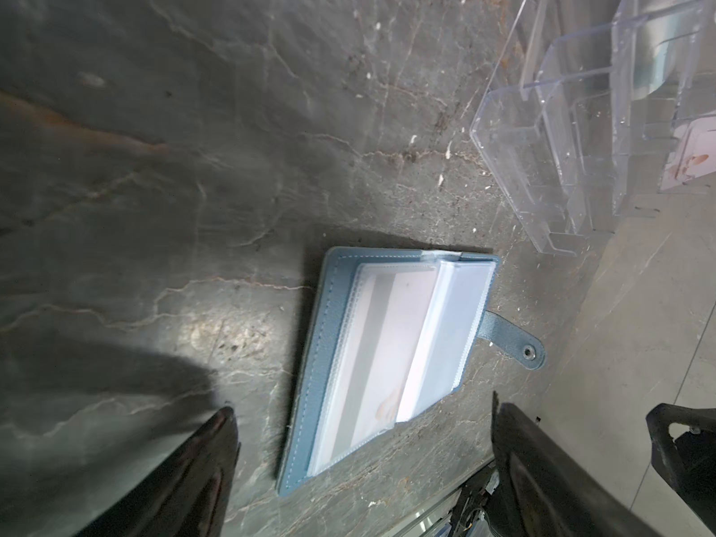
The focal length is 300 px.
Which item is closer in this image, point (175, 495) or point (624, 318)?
point (175, 495)

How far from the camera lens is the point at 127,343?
81 millimetres

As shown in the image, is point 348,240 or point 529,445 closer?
point 529,445

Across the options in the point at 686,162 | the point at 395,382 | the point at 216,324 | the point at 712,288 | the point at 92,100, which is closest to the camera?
the point at 92,100

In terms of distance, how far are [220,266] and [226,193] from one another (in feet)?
0.066

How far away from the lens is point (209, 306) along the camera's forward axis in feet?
0.302

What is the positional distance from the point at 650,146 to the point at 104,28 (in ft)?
0.930

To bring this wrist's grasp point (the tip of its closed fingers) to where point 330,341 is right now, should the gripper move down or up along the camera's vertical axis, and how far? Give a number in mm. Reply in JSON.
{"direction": "up", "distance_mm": 20}

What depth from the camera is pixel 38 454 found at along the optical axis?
77mm

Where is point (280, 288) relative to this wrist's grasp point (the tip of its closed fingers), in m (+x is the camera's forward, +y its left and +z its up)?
(0.010, 0.030, 0.040)

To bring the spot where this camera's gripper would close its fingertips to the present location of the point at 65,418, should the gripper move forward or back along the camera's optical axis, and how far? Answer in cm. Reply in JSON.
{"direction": "back", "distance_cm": 1.8}

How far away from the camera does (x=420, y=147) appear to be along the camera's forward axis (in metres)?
0.131

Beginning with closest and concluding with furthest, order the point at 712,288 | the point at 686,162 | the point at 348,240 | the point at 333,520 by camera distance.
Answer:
the point at 348,240
the point at 333,520
the point at 686,162
the point at 712,288

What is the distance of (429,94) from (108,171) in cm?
11.4

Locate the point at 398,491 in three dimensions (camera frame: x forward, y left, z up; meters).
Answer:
(0.234, -0.031, -0.157)

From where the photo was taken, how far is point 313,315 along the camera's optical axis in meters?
0.112

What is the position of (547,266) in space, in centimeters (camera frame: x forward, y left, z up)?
(33.3, -21.5, 0.2)

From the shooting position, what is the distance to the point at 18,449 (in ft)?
0.243

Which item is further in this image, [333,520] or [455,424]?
[455,424]

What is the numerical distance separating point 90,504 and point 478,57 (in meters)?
0.209

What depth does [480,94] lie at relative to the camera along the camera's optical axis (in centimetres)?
14.8

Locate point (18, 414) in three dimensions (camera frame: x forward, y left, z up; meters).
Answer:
(0.072, 0.076, -0.030)

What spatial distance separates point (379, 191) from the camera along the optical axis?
123 mm

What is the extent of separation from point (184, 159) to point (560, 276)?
0.448m

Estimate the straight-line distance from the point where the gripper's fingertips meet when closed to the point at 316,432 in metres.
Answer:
0.044

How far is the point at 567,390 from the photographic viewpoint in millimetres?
654

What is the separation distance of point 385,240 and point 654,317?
0.736 m
